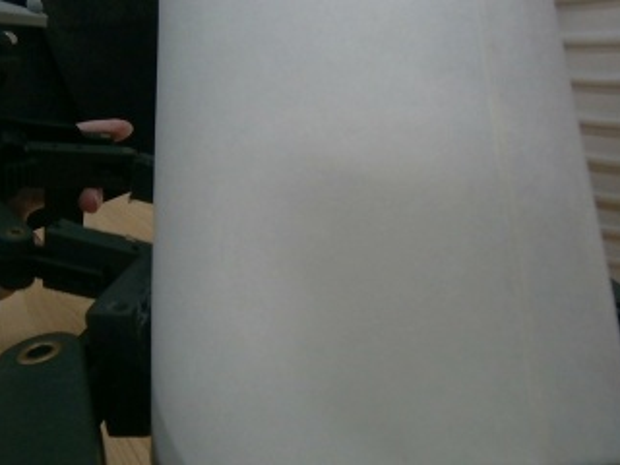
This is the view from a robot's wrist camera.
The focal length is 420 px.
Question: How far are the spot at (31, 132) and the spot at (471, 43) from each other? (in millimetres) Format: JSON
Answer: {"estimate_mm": 204}

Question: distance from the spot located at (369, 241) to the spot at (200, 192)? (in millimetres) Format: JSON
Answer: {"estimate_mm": 27}

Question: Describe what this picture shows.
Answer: A large, plain whitish surface fills most of the view, with dark mechanical parts and part of a person's hand on the left, and a pale ridged surface on the right.

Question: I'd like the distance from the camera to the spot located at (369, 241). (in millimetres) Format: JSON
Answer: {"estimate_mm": 58}

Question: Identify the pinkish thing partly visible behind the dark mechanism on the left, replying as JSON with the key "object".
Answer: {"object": "human hand"}

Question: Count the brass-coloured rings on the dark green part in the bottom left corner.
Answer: There is one brass-coloured ring.

